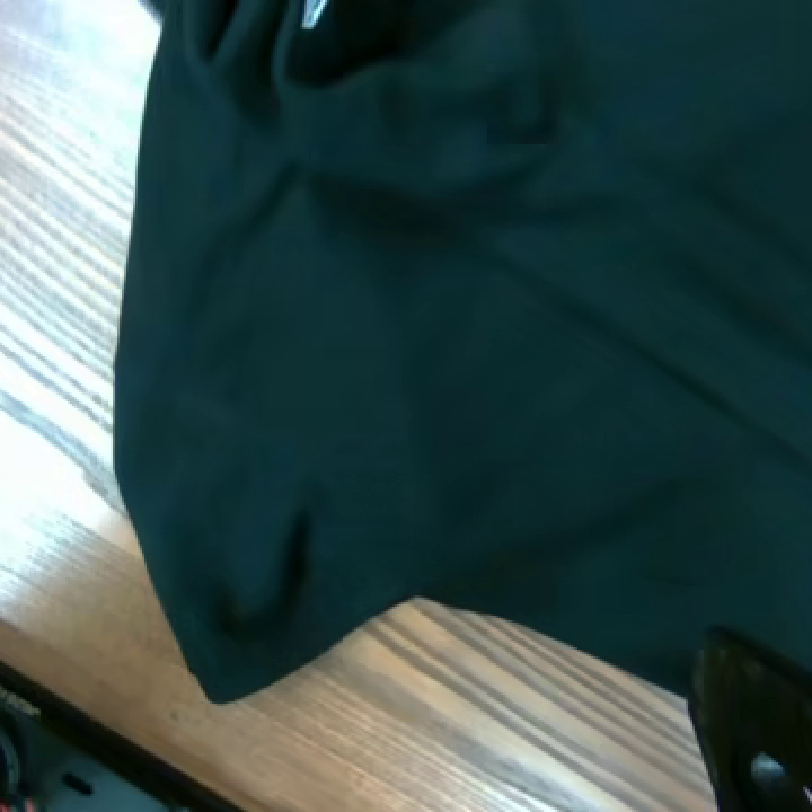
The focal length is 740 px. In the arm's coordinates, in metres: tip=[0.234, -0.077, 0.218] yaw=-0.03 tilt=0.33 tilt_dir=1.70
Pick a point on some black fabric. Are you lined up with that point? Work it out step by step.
Black fabric: at (592, 350)
Where the gripper would land: (369, 424)
Offset right in the picture ≈ 0.092 m
Offset up in the picture ≈ 0.032 m
Picture right, in the arm's axes = (cos(yaw), sin(yaw)) = (cos(-0.03), sin(-0.03)) = (1.000, -0.030)
Picture up, in the arm's axes = (-sin(yaw), cos(yaw)) = (0.030, 1.000)
Move = offset right × picture right + offset up × picture up = 0.092 × (1.000, -0.030) + 0.032 × (0.030, 1.000) = (0.093, 0.029) m
Goal = tip + move = (0.234, -0.077) + (0.093, 0.029) = (0.327, -0.048) m
Length of the move = √(0.093² + 0.029²) = 0.097 m
Lined up (within 0.02 m)? 0.097 ≥ 0.02, so no
